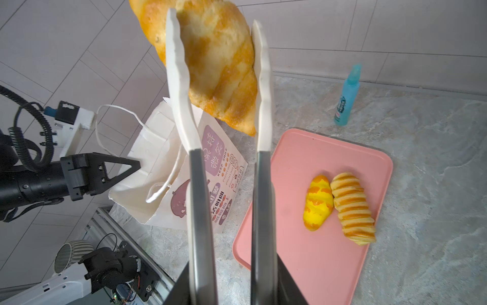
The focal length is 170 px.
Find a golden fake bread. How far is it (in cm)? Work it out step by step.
Position in the image: (347, 191)
Edge pixels: (338, 214), (367, 204)
Apparent size = √((367 - 338)² + (214 - 204)²) = 31 px
Real size ≈ 6.2 cm
Distance = focal length × real size / apparent size = 170 × 6.2 / 31 = 34.0 cm
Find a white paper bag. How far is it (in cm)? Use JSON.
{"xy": [154, 149], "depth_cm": 36.5}
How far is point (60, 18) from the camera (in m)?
0.474
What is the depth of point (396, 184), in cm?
38.7
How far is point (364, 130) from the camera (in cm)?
44.9
